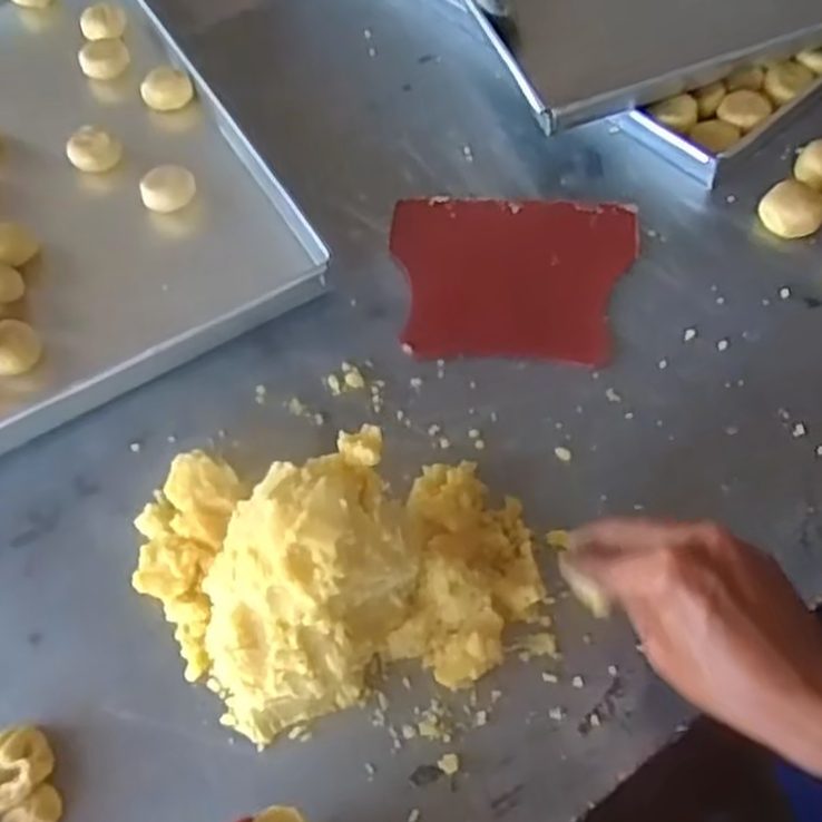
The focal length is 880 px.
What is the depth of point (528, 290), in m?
0.609
